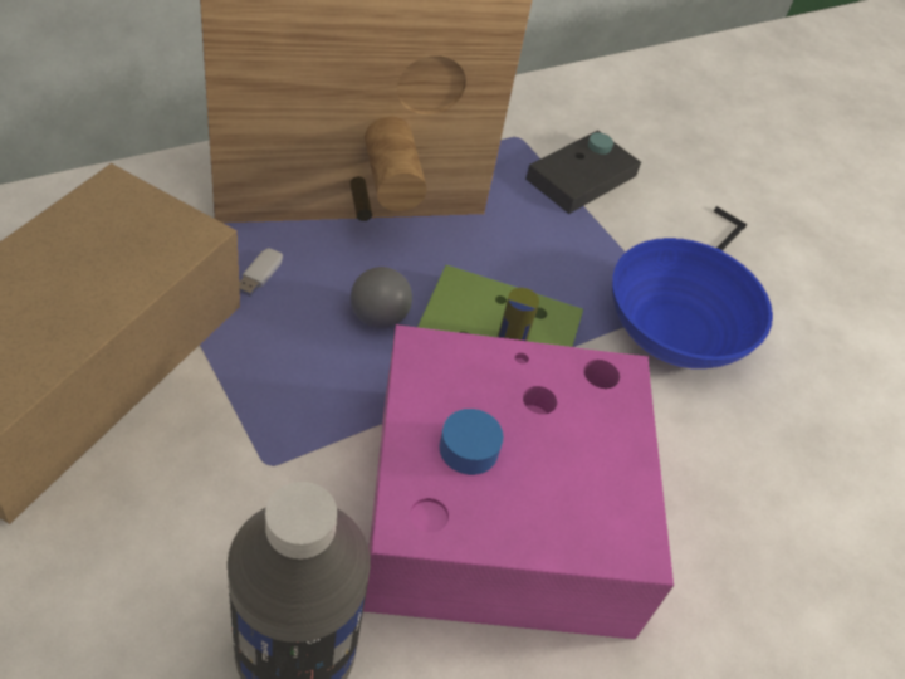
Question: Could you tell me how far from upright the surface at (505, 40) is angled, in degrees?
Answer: 0

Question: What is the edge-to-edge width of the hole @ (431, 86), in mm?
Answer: 48

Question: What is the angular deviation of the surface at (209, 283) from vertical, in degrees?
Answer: 0

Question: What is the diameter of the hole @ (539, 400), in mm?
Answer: 21

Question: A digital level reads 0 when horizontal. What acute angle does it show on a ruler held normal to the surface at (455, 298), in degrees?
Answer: 90

